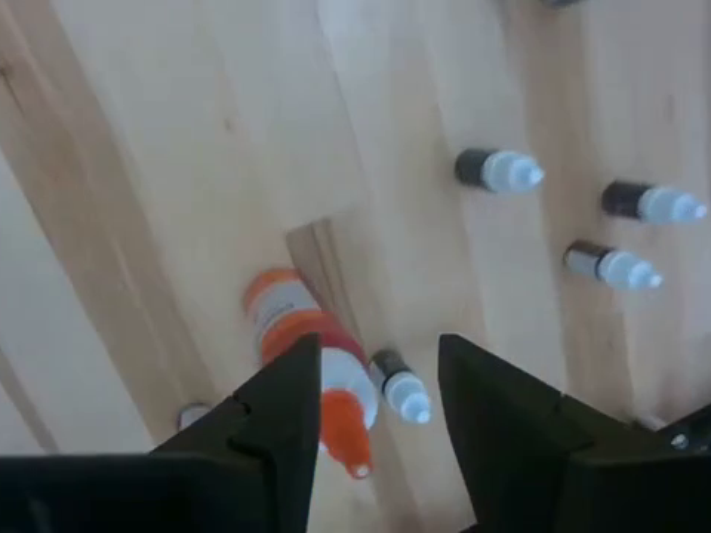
Question: Estimate the camera's range to the orange bottle at x=288, y=314. [mm] Number only.
Answer: 166

Question: Figure out whether the spot at pixel x=525, y=378 or the spot at pixel x=30, y=200 is nearer the camera.
Answer: spot at pixel x=525, y=378

Question: quick q: the spot at pixel x=187, y=415 under 300 millimetres from the cam? (yes/no)
Answer: yes

Question: How far is the spot at pixel x=433, y=430 from me, looking through this camera? [mm] Number only.
Answer: 272

Question: Could you estimate how far the spot at pixel x=594, y=422 is from the camera? [mm] Number only.
Answer: 67

Question: which is nearer, the spot at pixel x=492, y=489 or the spot at pixel x=171, y=187
Answer: spot at pixel x=492, y=489

